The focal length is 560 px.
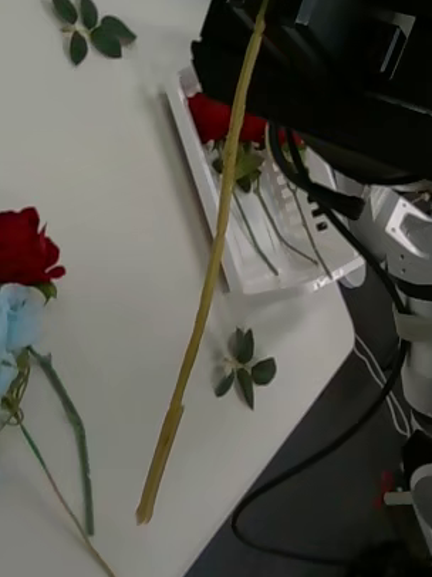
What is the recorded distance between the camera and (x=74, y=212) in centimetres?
59.9

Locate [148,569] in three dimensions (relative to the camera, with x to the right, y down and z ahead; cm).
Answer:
(-6.6, 27.4, 56.8)

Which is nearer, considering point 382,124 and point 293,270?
point 382,124

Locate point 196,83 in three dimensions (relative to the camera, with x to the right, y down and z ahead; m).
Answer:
(-0.029, -0.305, 0.804)

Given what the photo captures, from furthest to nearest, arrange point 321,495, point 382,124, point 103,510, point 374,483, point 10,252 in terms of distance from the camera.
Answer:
point 374,483 > point 321,495 > point 103,510 > point 10,252 > point 382,124

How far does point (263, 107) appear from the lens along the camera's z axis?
206mm

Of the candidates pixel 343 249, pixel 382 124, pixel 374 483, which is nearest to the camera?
pixel 382 124

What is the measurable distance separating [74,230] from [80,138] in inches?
4.63

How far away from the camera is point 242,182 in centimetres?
87.0

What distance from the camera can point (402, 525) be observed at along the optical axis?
9.206 ft

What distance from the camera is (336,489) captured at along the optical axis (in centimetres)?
240.3

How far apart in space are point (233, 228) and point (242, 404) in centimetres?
25.8

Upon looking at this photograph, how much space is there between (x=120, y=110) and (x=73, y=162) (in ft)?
0.422

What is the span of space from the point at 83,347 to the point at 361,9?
0.458 m

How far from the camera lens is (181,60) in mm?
855

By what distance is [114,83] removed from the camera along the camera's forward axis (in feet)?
2.312

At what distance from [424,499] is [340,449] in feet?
7.179

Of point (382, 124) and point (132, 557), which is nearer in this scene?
point (382, 124)

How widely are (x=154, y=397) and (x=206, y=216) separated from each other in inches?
11.33

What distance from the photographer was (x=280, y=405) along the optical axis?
83.5cm

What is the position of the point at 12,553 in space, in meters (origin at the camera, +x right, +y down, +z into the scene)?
(-0.163, 0.211, 0.462)

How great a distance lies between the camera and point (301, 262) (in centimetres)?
96.2
